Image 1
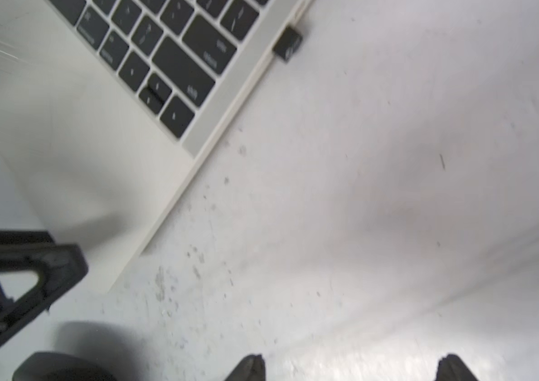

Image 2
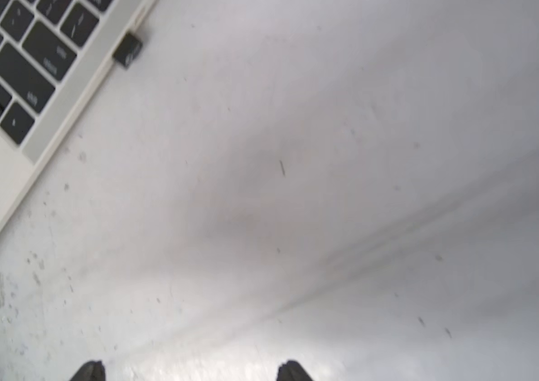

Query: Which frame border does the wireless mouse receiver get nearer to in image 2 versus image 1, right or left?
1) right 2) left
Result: 2
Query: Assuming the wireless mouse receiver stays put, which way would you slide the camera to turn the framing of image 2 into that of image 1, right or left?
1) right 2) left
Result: 2
